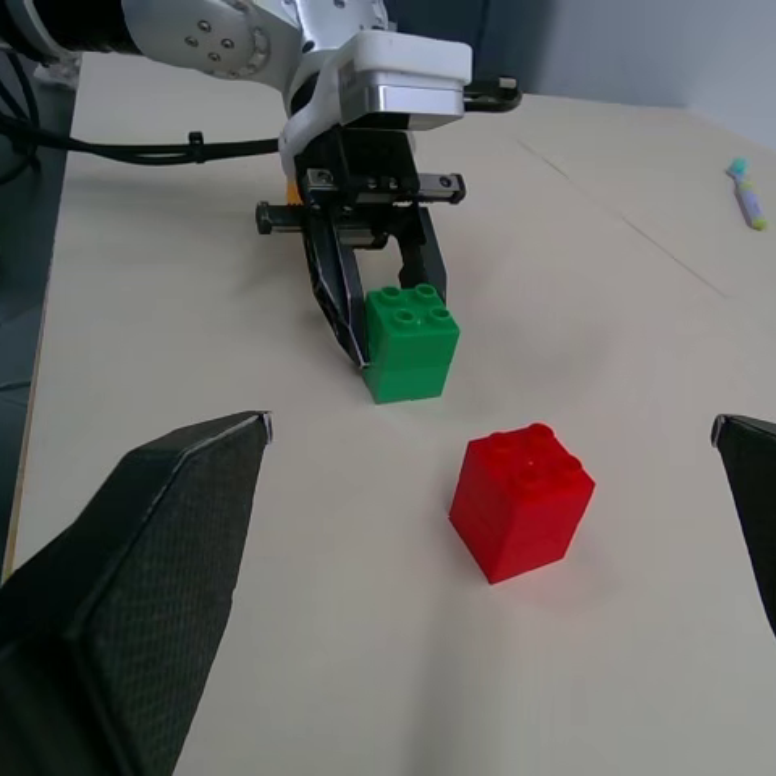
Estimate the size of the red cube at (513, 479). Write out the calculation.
Real span ≈ 4.9 cm
Edges: (496, 432), (545, 564)
Apparent span = √((545 − 496)² + (564 − 432)²) = 141 px
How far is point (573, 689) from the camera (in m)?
0.184
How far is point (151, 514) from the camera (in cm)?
6.4
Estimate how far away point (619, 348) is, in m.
0.344
